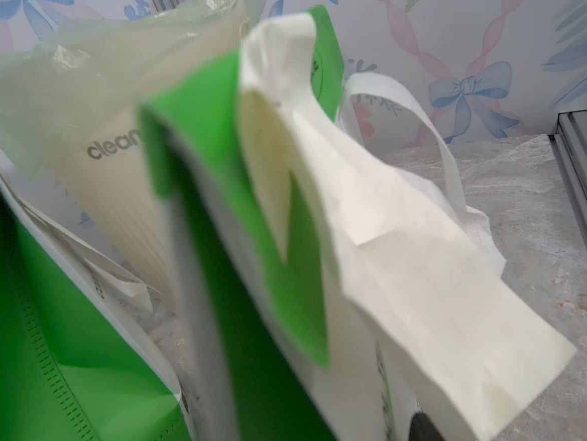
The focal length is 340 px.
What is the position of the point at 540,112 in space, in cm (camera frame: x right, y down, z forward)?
(45.4, -18.6, 57.6)

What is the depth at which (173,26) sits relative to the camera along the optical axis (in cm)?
26.4

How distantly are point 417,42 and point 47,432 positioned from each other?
0.683 metres

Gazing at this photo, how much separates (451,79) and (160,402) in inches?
25.37

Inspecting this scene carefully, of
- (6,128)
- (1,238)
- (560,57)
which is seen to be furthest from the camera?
(560,57)

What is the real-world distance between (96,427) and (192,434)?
8.0 cm

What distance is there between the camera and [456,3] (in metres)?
0.542

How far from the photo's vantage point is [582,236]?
0.353 m

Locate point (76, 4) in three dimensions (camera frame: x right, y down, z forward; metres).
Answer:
(-0.355, -0.335, 0.625)

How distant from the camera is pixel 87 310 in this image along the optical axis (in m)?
0.233

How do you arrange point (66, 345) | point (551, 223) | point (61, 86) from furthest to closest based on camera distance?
1. point (551, 223)
2. point (61, 86)
3. point (66, 345)

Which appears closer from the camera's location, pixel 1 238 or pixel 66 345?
pixel 1 238

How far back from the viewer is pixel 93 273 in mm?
237

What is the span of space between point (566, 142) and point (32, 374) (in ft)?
2.319

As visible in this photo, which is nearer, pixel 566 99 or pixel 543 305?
pixel 543 305

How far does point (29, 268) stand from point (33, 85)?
0.444 ft

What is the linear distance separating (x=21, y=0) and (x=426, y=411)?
0.731m

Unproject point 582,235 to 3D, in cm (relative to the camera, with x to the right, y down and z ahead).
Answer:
(33.6, 1.6, 35.3)

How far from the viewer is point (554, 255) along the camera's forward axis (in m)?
0.342

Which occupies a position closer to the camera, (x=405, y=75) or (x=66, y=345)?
(x=66, y=345)

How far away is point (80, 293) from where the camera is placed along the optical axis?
22.5 cm

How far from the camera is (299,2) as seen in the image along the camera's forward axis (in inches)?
25.80

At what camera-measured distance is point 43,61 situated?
0.266 metres
